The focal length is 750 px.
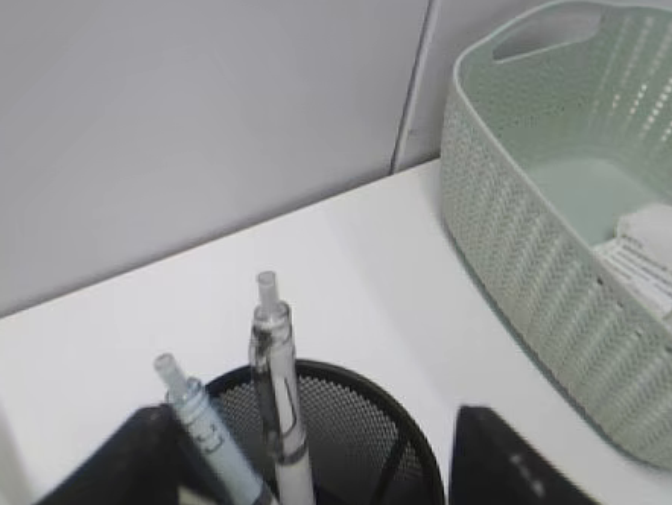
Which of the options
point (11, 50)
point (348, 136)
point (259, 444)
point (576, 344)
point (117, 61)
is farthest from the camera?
point (348, 136)

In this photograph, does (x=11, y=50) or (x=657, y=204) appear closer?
(x=11, y=50)

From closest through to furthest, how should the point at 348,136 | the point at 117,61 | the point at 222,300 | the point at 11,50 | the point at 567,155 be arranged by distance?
the point at 11,50
the point at 117,61
the point at 222,300
the point at 348,136
the point at 567,155

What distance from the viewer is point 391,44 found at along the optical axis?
347 millimetres

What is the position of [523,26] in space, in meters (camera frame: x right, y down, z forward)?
(0.089, -0.107, 0.364)

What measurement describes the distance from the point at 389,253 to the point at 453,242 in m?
0.04

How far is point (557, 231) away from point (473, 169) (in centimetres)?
5.6

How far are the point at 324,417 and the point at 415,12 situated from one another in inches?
7.77

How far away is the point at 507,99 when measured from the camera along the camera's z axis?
0.39m

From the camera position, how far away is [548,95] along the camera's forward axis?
40.1 centimetres

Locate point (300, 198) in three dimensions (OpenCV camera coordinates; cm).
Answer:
(-1.9, -2.9, 39.7)

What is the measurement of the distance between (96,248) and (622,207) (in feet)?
0.91

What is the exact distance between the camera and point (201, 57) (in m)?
0.29

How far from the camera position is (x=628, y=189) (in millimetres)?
428

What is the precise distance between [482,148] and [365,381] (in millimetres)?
136

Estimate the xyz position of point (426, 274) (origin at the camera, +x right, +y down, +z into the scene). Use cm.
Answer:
(4.5, 1.1, 37.6)

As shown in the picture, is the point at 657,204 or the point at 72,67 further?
the point at 657,204

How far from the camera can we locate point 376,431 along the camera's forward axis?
224 millimetres

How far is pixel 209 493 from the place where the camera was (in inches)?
7.97

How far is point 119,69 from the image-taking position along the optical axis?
0.28m

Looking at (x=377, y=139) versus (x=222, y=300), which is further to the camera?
(x=377, y=139)

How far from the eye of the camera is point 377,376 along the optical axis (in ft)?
1.10

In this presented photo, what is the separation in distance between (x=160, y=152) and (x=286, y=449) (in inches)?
6.17
